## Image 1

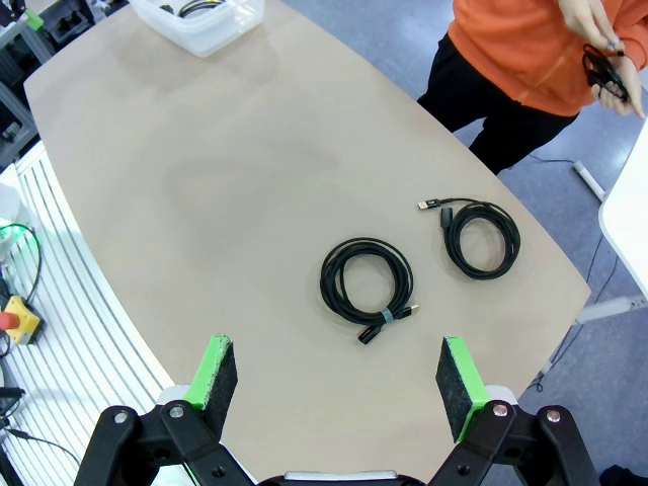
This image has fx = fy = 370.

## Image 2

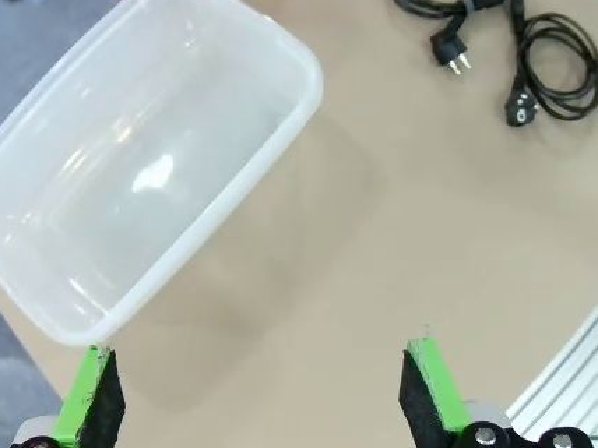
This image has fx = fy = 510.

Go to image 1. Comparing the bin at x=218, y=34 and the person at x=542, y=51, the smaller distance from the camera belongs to the person.
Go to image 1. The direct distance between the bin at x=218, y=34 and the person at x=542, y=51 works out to 60.3cm.
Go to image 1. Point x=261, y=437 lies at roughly 45.1cm from the camera.
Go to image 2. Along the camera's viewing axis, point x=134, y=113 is 52.2cm out.
